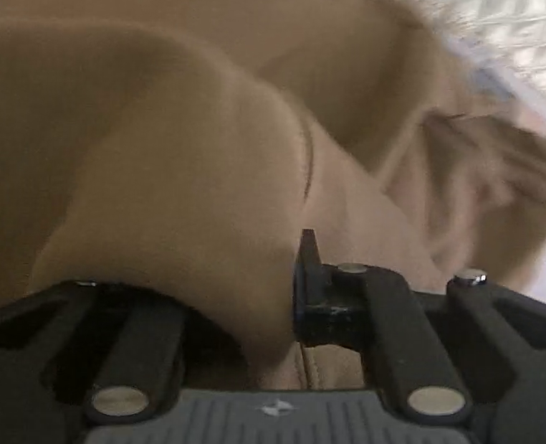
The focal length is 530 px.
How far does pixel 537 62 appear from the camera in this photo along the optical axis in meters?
0.675

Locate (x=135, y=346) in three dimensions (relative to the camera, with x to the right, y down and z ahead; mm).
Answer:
(-21, 19, 80)

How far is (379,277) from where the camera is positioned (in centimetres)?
10.5

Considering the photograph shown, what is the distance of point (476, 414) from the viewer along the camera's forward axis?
0.066 m

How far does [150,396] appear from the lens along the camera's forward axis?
0.223ft

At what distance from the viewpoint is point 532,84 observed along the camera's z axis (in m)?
0.716

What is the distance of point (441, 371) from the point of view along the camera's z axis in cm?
7.2

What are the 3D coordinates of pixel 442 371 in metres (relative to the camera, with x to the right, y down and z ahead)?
(0.023, 0.021, 0.072)

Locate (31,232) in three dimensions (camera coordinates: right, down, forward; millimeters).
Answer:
(-71, 5, 152)

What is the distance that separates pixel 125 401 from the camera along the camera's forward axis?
67 millimetres

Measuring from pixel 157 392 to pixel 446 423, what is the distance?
3.7 cm

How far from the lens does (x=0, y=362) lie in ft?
0.229

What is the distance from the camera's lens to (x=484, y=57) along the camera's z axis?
67.0 cm

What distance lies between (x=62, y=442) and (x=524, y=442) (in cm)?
5.3
